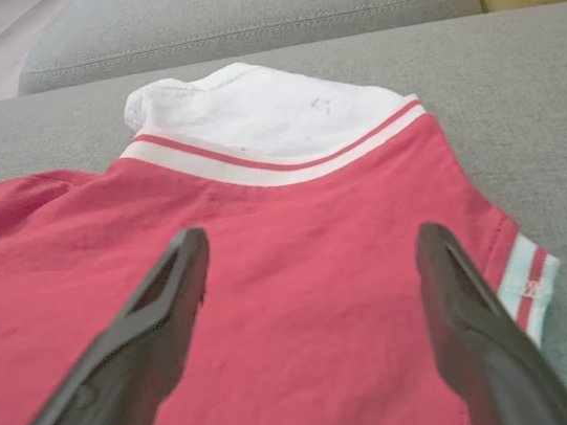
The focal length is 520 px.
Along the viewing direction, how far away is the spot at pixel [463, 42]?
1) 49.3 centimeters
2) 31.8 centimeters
2
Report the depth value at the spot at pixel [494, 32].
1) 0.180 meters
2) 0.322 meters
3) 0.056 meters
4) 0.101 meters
2
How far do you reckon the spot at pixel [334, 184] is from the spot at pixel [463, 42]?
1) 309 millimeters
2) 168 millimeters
2
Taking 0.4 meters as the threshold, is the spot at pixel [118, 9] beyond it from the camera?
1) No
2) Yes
2
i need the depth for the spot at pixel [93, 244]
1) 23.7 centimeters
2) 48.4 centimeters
1
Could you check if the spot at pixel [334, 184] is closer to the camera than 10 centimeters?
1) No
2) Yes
1
